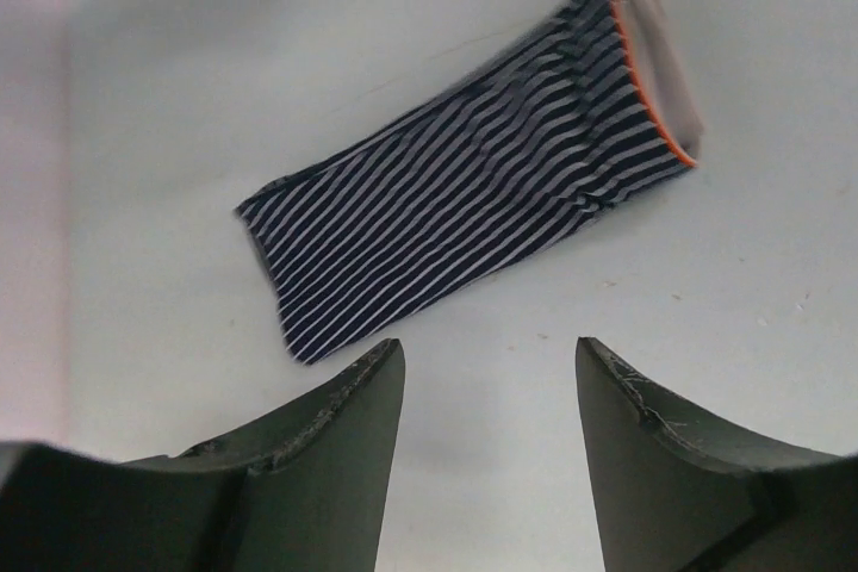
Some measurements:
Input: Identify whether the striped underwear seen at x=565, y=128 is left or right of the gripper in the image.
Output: right
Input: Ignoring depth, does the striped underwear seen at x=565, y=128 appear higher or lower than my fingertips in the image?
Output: higher
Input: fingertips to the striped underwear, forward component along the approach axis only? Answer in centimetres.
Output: approximately 10.6 centimeters
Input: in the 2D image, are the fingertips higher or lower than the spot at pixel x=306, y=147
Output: lower
